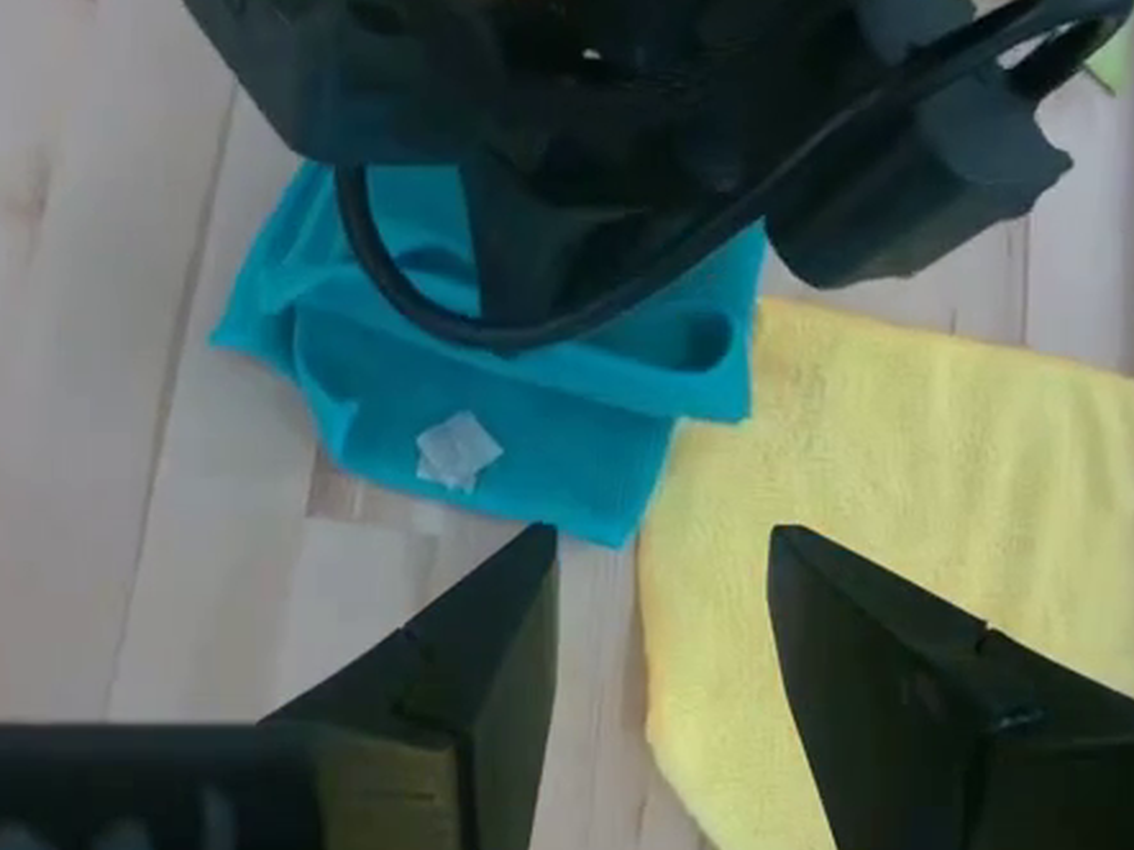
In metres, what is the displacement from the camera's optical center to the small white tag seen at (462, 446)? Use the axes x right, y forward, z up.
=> (-0.040, 0.271, -0.011)
